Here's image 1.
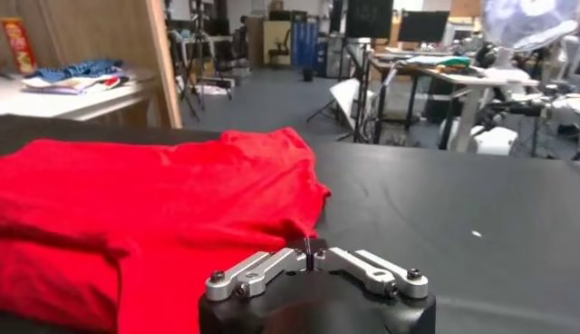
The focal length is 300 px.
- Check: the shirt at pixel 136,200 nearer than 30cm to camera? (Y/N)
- N
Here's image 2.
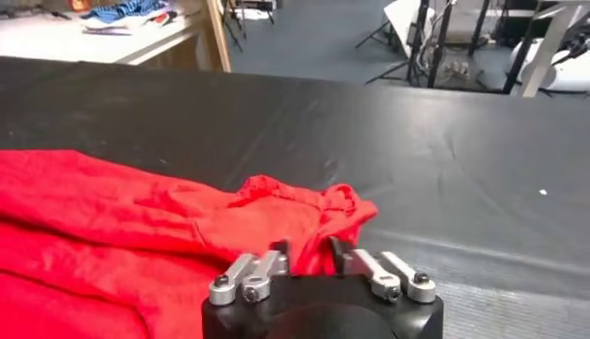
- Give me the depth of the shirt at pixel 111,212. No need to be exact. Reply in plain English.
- 30cm from the camera.
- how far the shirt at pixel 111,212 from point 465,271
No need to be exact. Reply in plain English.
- Around 34cm, point to point.
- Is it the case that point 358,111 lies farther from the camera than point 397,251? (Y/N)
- Y
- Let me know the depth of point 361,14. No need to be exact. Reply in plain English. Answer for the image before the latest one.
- Around 197cm.
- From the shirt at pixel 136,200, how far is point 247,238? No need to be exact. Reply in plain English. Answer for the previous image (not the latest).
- Looks like 16cm.
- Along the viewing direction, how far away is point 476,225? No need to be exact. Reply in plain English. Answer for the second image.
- Estimated at 31cm.
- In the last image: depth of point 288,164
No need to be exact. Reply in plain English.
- The depth is 40cm.
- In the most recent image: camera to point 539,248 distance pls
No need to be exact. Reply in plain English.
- Point 539,248 sits about 28cm away.
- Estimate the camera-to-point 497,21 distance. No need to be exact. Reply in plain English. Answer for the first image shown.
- That's 124cm.
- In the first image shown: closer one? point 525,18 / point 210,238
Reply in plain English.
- Point 210,238 is nearer.
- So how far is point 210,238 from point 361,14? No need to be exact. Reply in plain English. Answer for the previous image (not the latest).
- Approximately 207cm.
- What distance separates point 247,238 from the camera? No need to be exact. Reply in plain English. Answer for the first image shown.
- Roughly 30cm from the viewpoint.
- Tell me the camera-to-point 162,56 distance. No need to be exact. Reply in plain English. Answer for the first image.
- About 102cm.
